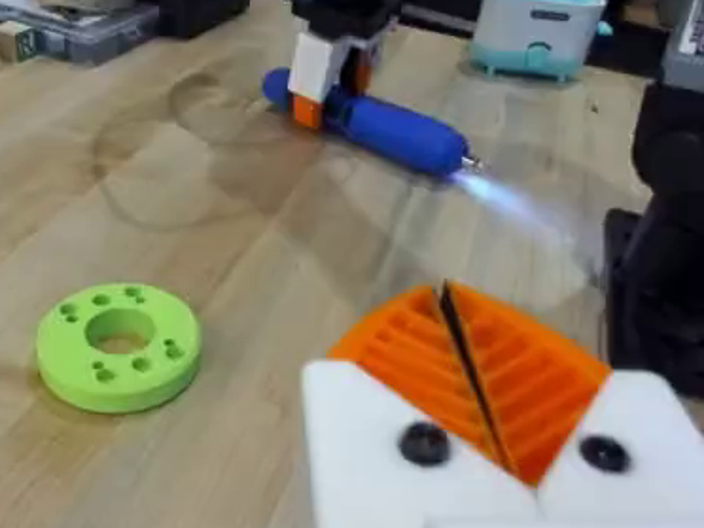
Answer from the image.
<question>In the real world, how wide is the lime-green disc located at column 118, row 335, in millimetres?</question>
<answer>84 millimetres.</answer>
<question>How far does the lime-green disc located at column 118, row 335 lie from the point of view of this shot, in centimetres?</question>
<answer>39.4 centimetres.</answer>
